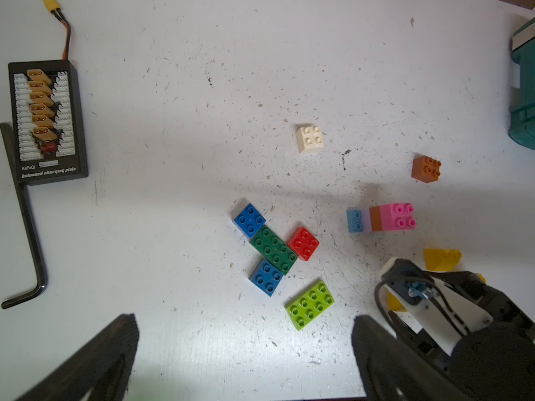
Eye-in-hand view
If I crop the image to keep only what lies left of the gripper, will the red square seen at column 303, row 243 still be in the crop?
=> no
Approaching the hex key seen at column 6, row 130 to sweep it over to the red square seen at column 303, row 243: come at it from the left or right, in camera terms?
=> left
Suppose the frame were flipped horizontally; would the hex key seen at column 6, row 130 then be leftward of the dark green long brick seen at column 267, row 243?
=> no
